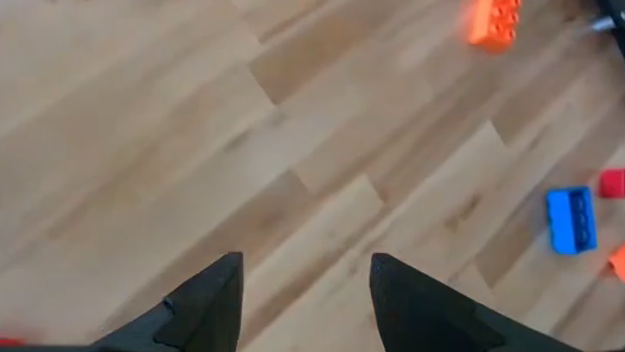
* **depth at the orange two-by-four studded brick @ column 496, row 8:** 35.0 centimeters
* **the blue block @ column 568, row 201 camera range:** 37.9 centimeters
* **est. length of the blue block @ column 568, row 201:** 6.8 centimeters
